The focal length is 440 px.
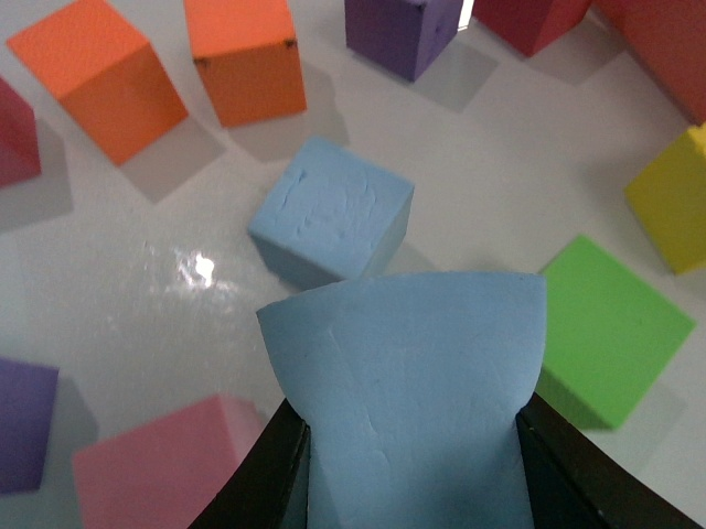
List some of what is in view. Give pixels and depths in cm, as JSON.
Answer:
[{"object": "blue block", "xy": [331, 215], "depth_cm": 20.2}, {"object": "white table", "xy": [131, 308], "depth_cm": 25.3}]

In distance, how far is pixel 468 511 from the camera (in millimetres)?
78

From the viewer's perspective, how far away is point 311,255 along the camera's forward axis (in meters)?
0.195

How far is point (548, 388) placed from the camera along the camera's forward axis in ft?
0.602

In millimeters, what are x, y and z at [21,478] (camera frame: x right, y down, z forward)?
(-157, 98, 206)

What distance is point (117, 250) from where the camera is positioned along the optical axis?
0.267 metres

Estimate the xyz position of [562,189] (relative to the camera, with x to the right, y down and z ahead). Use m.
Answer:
(0.133, -0.052, 0.279)

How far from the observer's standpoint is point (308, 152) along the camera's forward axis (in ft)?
0.708

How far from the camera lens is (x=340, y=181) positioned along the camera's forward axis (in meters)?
0.209

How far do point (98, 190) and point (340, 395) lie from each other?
0.269 meters

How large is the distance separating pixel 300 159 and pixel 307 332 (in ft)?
0.480

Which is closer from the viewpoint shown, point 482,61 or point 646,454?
point 646,454

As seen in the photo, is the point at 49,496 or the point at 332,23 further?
the point at 332,23

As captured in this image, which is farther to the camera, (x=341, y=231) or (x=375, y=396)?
(x=341, y=231)

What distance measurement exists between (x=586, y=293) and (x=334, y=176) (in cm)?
12.3

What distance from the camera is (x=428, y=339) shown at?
0.277ft

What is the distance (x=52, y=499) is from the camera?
0.215 metres

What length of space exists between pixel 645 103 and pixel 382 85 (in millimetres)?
184
